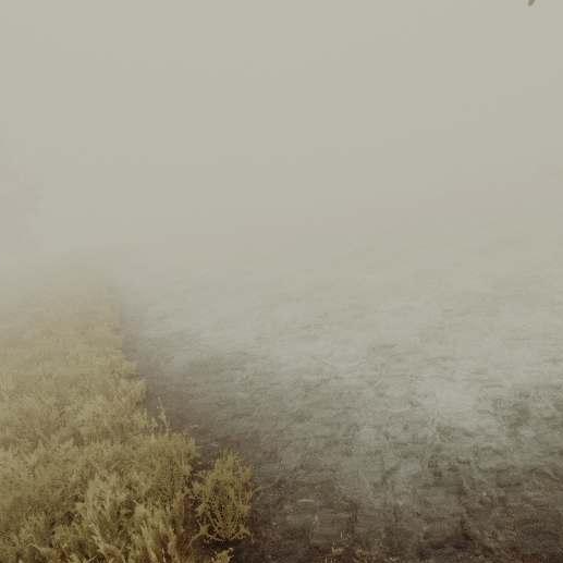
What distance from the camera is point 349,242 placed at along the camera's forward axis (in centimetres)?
2031

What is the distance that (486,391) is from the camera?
4788 millimetres

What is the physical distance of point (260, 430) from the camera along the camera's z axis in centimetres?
466

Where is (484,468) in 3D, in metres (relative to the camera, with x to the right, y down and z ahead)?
(2.02, 1.87, 3.57)

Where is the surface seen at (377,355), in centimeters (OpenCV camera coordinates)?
(170, 131, 626)

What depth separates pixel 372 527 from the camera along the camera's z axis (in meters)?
3.14

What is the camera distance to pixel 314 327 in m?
8.02

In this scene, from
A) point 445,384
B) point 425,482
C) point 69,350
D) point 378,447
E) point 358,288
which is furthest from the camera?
point 358,288

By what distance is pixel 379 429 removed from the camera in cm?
436

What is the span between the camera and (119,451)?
452 cm

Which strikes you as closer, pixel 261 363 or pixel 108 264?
pixel 261 363

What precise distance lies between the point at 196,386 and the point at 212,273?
10.6 meters

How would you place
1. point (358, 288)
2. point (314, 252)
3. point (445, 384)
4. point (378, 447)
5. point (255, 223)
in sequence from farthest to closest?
point (255, 223)
point (314, 252)
point (358, 288)
point (445, 384)
point (378, 447)

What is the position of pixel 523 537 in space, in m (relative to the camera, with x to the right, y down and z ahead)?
(1.92, 2.03, 2.86)

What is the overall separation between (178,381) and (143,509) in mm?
3086

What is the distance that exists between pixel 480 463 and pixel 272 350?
412cm

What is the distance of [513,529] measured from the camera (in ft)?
9.63

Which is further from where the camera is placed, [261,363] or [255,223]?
[255,223]

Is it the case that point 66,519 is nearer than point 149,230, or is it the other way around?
point 66,519

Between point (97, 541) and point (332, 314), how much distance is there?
256 inches
